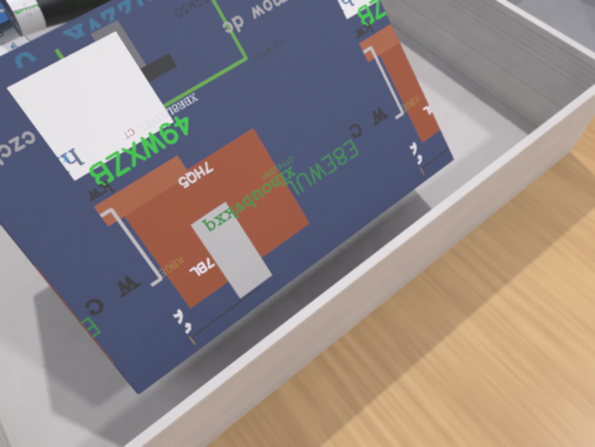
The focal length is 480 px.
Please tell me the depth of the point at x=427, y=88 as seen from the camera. around 15 in
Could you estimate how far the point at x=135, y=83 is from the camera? around 8 in
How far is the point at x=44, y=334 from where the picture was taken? around 12 in
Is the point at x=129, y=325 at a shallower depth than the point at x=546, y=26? yes
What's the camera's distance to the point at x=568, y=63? around 12 in
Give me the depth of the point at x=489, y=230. around 13 in
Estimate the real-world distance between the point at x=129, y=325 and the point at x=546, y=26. around 12 in
